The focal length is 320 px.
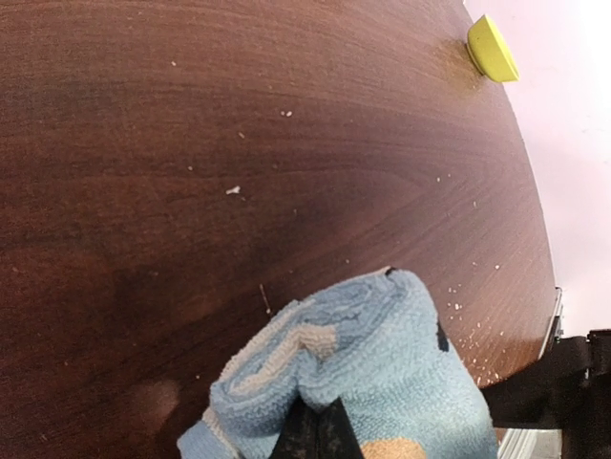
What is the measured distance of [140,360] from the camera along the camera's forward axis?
0.269 feet

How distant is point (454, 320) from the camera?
202 millimetres

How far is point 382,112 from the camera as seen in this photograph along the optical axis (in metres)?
0.185

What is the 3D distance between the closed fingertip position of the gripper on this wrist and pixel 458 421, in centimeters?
5.2

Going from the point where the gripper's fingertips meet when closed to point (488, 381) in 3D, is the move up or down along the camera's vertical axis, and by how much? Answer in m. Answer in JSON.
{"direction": "down", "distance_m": 0.071}

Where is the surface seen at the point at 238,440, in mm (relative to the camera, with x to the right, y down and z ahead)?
(-21, 56, 76)

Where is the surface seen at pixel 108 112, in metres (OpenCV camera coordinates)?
(-0.068, -0.042, 0.086)

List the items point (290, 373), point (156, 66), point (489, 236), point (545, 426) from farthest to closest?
point (489, 236)
point (545, 426)
point (156, 66)
point (290, 373)

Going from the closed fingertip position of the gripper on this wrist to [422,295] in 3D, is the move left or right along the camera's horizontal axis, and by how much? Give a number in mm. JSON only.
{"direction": "right", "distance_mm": 29}

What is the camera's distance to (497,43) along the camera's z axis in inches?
13.07

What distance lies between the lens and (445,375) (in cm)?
9.3

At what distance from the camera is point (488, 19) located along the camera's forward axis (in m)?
0.345

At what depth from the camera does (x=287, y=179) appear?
12.9cm

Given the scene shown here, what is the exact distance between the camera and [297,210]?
0.130m

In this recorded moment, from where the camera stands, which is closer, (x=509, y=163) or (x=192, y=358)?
(x=192, y=358)

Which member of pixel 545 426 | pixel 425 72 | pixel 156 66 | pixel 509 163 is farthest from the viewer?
pixel 509 163

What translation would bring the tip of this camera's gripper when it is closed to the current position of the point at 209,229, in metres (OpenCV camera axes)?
(-0.036, -0.056, 0.011)

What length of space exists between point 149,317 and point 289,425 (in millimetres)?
51

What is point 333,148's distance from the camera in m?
0.151

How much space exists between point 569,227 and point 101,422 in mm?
740

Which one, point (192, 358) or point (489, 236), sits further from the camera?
point (489, 236)

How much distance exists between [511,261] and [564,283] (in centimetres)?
40.6

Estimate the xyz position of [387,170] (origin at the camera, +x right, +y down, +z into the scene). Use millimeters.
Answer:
(42, -39, 176)

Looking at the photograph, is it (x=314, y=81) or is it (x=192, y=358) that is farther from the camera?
(x=314, y=81)

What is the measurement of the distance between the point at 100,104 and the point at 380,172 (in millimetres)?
139

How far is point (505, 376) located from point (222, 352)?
295mm

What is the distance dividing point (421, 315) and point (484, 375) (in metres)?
0.207
